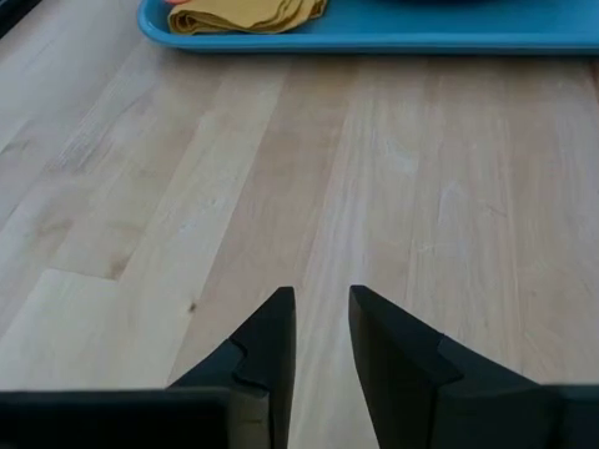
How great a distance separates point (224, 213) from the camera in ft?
0.730

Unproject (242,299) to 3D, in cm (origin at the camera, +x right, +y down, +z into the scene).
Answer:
(-2.7, 3.6, 19.2)

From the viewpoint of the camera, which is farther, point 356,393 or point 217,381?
point 356,393

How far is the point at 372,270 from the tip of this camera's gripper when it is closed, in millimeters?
89

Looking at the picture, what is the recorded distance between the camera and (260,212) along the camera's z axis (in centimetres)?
22.0

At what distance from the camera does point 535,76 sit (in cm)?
25.6

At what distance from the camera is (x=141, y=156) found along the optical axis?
258mm

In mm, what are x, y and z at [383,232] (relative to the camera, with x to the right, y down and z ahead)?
(42, 4, 204)

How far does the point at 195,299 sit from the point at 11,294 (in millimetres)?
105

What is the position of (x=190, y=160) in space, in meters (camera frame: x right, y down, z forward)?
(-0.069, -0.040, 0.250)

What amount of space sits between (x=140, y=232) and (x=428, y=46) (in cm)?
20.9

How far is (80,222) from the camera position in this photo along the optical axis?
0.231m

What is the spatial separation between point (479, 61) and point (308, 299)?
7.84 inches

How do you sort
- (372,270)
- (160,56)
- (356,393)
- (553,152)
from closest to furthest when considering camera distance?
(356,393)
(372,270)
(553,152)
(160,56)

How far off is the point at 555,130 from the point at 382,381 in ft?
0.695

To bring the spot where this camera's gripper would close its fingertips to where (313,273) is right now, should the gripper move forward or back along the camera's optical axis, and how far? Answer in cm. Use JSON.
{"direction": "forward", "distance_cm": 8.6}

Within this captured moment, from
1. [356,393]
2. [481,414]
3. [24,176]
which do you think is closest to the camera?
[481,414]

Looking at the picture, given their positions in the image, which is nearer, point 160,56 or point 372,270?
point 372,270

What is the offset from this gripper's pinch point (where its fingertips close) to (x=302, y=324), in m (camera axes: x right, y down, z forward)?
(-0.004, 0.025, 0.072)

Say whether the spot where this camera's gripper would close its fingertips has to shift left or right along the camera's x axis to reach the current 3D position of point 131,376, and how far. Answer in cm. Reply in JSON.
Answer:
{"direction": "left", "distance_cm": 8.0}

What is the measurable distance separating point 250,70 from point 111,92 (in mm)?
108

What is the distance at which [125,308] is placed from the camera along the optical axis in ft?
0.644

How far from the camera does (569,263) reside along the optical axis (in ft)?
0.605

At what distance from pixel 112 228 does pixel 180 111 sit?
0.328ft

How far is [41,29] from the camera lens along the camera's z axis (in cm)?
37.9

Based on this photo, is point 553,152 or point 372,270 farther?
point 553,152

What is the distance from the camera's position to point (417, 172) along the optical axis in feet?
0.734
